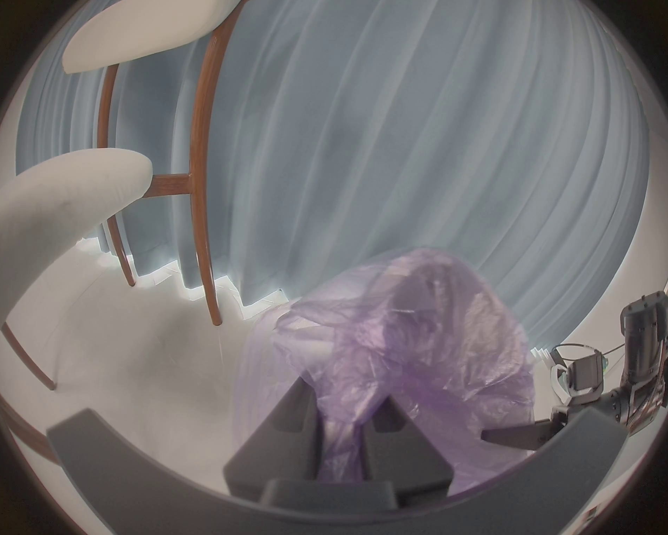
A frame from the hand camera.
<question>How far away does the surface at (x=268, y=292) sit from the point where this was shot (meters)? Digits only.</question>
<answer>0.567</answer>
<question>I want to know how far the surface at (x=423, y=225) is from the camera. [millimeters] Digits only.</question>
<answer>431</answer>
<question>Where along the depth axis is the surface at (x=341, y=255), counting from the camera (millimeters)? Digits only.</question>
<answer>478</answer>
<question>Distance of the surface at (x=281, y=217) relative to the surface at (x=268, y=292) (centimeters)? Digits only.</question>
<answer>25.7</answer>
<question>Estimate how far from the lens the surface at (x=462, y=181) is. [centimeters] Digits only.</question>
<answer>34.3</answer>
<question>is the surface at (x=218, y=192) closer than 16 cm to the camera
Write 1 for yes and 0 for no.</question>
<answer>0</answer>
